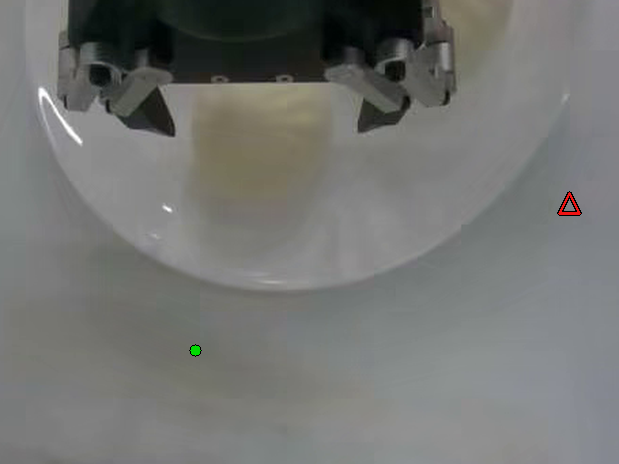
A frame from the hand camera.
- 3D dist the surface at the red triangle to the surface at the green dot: 22.4 centimetres
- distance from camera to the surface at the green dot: 26.9 centimetres
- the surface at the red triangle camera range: 24.1 centimetres
